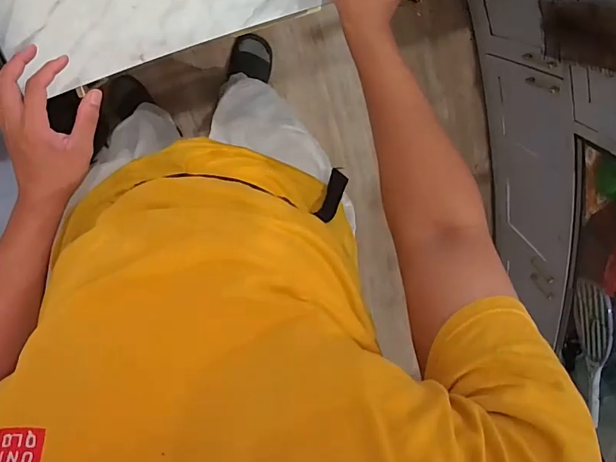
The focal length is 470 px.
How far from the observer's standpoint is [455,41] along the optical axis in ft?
4.546

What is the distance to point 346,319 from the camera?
35.3 centimetres

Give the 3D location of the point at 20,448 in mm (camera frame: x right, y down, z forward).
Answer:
(-128, 114, 179)

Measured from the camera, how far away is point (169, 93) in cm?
132.9

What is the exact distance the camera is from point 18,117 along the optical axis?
356mm

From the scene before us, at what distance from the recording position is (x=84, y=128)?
1.280 ft

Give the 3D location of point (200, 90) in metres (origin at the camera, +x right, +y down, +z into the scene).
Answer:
(-0.326, -0.435, 1.375)

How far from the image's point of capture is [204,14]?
476mm

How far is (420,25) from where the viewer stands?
4.381ft

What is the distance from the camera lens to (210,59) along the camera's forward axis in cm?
127.6

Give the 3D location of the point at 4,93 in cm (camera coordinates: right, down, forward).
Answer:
(-27.5, -12.4, 34.9)

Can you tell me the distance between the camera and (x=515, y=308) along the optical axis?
1.021 ft
